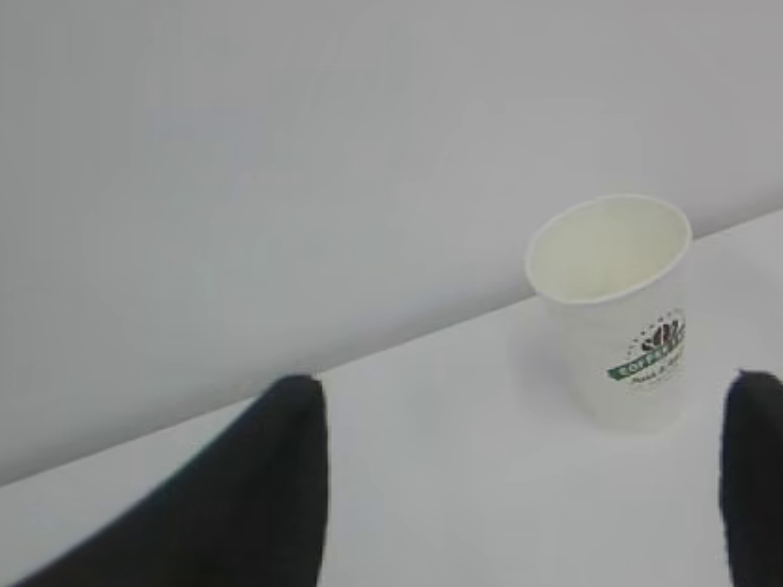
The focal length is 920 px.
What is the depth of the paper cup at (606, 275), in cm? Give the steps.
Physical size ≈ 12.8 cm
Endpoints: (601, 423), (610, 196)
Size in the image = √((610 − 601)² + (423 − 196)²) = 227 px
Distance from the camera = focal length × physical size / size in the image = 920 × 12.8 / 227 = 51.9 cm
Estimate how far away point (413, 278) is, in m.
0.63
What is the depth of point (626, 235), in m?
0.52
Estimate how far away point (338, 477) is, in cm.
54.3
